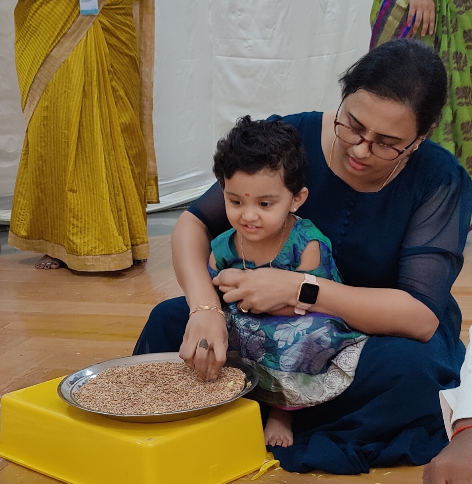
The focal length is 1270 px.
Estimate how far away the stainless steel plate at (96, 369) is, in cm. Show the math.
Opposite edges: (57, 387), (254, 387)
Real size ≈ 34.3 cm
Size in pixels = 254 - 57 = 197 px
Distance = focal length × real size / size in pixels = 1270 × 34.3 / 197 = 221.1 cm
